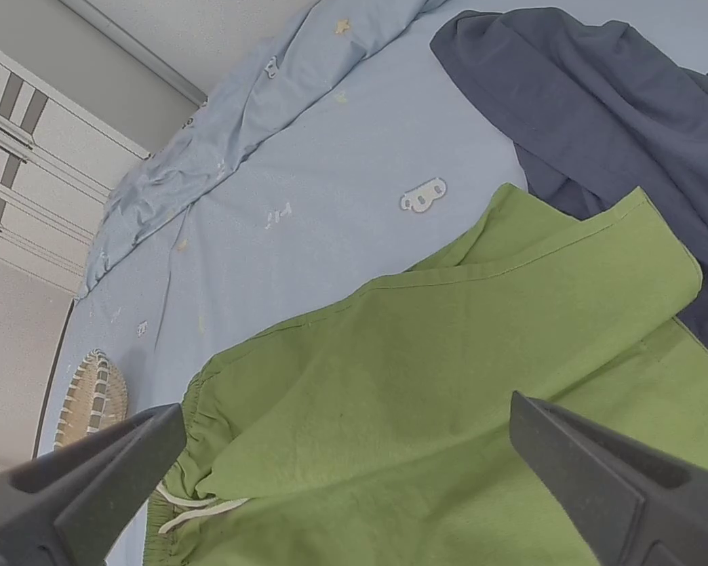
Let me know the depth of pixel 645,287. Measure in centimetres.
16.3 cm.

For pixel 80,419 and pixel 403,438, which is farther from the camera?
Pixel 80,419.

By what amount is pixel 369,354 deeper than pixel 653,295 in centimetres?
11.6 cm.

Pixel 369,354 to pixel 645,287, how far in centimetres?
19.2 cm.

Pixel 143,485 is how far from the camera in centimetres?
7.0 cm.

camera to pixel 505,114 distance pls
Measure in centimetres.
30.2 cm.

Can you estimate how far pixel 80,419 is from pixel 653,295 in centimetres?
91.6 cm.

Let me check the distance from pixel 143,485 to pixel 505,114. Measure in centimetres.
37.0 cm.

